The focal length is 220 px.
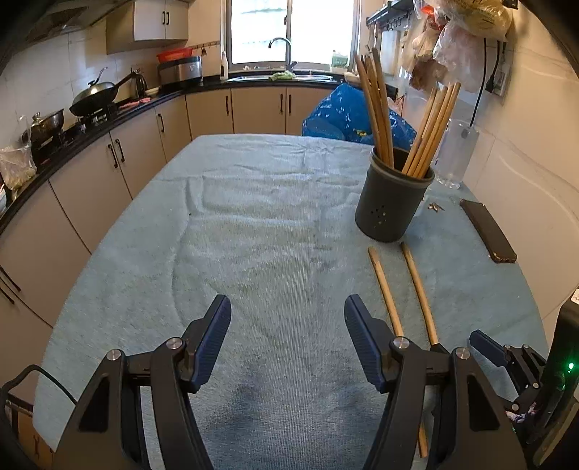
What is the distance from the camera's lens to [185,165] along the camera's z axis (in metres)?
0.391

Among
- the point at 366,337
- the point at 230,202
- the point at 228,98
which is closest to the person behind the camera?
the point at 366,337

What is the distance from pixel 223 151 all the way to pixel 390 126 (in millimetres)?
345

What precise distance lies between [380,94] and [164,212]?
327 millimetres

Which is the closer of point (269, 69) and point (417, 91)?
point (417, 91)

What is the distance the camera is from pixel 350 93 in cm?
63.6

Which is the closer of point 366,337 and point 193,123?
point 366,337

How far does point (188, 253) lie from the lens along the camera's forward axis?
240 mm

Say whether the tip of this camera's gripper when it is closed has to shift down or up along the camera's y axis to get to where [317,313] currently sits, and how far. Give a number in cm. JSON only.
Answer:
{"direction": "down", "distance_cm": 3.2}

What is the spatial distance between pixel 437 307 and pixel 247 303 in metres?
0.205

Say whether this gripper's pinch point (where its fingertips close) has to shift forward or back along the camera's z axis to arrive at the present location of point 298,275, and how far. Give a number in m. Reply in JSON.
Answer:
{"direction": "forward", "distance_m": 0.097}

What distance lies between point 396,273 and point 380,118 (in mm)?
180

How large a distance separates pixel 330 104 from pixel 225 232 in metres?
0.632

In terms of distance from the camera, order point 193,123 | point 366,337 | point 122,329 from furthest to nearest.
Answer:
point 193,123, point 122,329, point 366,337

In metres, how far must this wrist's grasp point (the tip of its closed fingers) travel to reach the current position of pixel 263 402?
0.093

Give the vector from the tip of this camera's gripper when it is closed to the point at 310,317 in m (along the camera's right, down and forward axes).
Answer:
(0.021, 0.035, 0.065)

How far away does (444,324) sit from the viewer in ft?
0.607

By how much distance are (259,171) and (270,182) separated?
4.4 cm

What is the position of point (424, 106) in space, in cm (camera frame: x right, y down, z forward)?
(63.8, -63.0, 75.7)

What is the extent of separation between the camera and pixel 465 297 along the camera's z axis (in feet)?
0.679

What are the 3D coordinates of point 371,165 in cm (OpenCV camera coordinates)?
(9.4, -8.5, 22.9)

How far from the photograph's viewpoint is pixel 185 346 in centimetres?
7.2

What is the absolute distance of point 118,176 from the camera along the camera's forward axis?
31.99 inches

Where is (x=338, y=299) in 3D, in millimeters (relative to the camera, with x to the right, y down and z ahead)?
(49, 57, 209)

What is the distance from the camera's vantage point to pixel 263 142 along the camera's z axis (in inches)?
18.64

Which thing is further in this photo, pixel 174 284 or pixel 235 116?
pixel 235 116

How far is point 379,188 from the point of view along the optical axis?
0.227 meters
